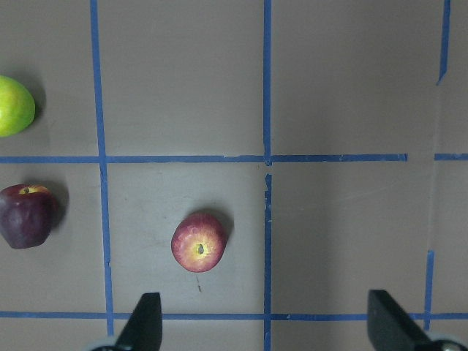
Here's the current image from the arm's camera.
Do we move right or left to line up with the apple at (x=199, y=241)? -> left
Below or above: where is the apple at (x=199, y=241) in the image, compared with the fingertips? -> above
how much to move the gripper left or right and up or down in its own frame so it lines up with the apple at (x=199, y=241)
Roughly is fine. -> 2 in left, then 2 in down
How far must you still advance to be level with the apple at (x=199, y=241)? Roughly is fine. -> 11 in
